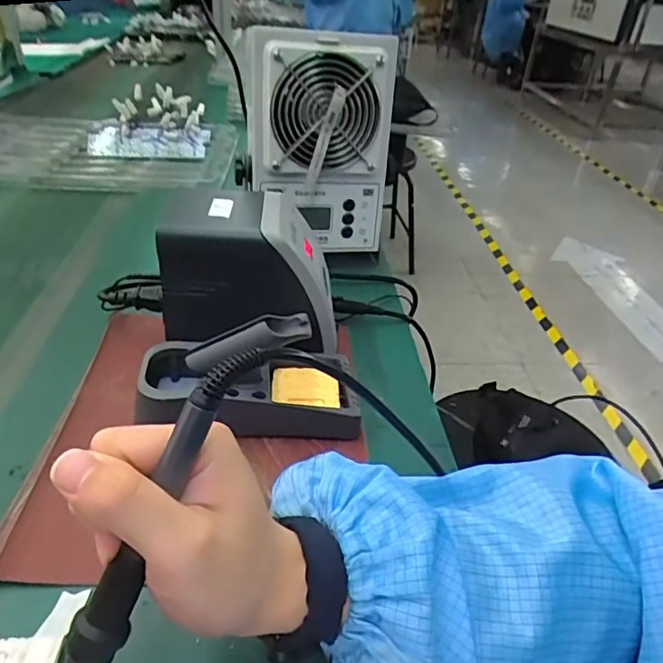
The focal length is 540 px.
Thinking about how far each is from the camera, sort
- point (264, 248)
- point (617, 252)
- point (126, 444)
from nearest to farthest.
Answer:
point (126, 444) < point (264, 248) < point (617, 252)

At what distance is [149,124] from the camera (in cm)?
106.2

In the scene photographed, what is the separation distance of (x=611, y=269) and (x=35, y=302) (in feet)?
8.13

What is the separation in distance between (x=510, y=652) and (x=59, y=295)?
52.5 cm

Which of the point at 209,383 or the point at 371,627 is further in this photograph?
the point at 371,627

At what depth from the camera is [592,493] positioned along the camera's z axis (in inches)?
13.34

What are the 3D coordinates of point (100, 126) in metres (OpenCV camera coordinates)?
(-0.451, -0.400, 1.055)

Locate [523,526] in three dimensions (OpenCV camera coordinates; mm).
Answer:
(104, 106, 295)

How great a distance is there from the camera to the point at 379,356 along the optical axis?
1.697ft

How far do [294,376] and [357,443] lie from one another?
7.9cm

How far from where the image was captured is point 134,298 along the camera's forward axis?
1.582 ft

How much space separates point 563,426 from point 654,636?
66.1 cm

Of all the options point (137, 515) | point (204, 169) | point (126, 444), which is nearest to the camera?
point (137, 515)

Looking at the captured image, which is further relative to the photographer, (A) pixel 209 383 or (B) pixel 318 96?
(B) pixel 318 96

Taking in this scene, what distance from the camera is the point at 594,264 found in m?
2.47

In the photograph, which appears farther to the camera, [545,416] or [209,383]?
[545,416]

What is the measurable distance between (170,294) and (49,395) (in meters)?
0.13

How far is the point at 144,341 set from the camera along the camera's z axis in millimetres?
498

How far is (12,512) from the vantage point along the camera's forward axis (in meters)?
0.35

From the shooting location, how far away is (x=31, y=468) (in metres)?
0.37

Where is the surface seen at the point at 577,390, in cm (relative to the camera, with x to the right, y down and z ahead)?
(77.3, 18.7, 170.3)

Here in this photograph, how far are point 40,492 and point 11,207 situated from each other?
0.56m

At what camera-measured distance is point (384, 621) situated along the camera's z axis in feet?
0.79
